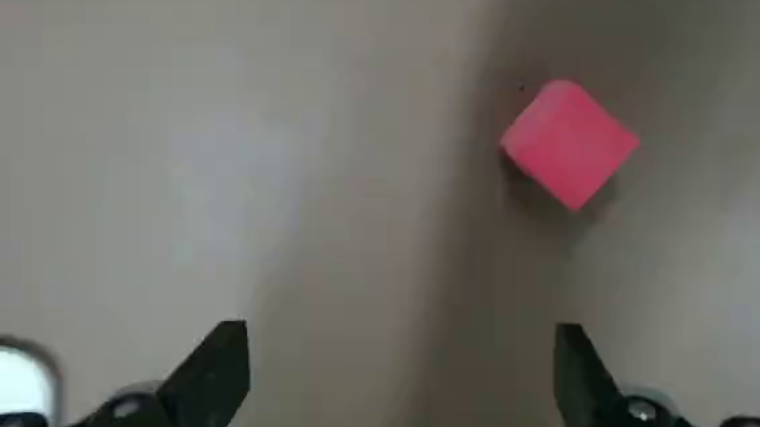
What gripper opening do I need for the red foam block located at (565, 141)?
Approx. 7.5 centimeters.
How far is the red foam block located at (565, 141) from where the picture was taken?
Approx. 33.4 centimeters.
